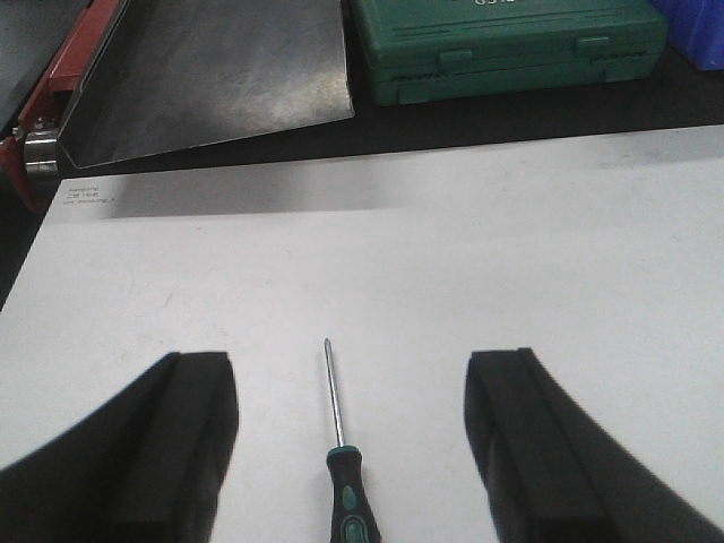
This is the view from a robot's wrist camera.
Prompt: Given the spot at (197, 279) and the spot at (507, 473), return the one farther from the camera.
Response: The spot at (197, 279).

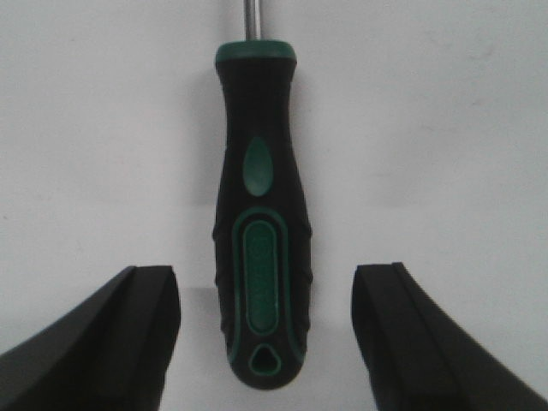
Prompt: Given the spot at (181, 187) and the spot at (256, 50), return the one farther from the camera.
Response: The spot at (181, 187).

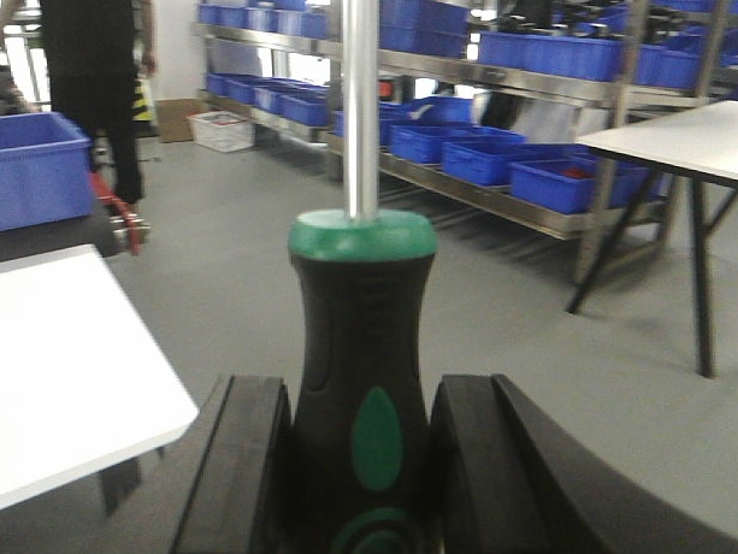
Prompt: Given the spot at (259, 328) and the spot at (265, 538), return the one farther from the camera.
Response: The spot at (259, 328).

